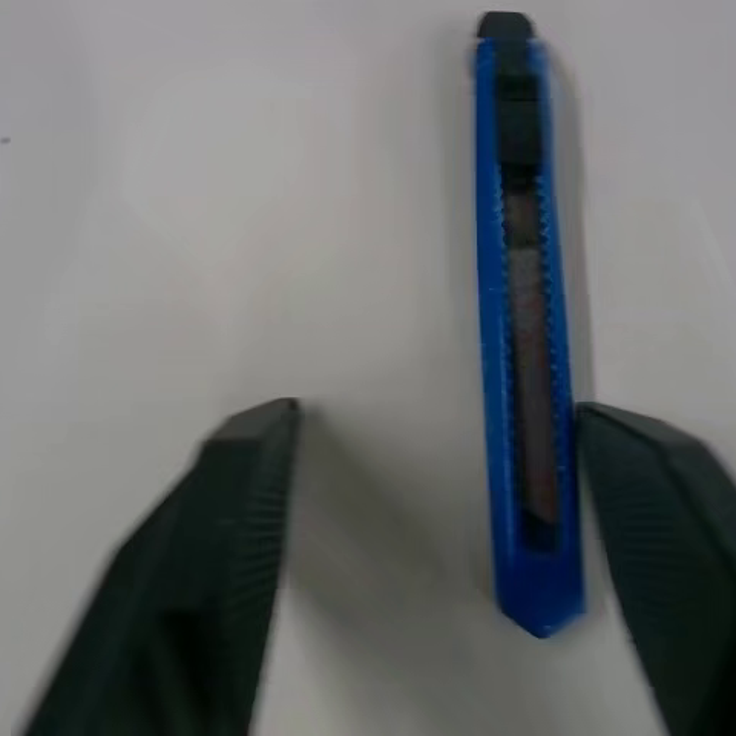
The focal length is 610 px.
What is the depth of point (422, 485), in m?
0.100
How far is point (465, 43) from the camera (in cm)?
11.2
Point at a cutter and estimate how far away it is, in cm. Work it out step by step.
Pixel: (526, 336)
Edges: (481, 327), (566, 322)
Size in the image = √((566 − 481)² + (327 − 322)²) = 85 px
Physical size ≈ 1.4 cm
Distance = focal length × physical size / size in the image = 610 × 1.4 / 85 = 10.0 cm
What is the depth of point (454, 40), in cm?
11.2
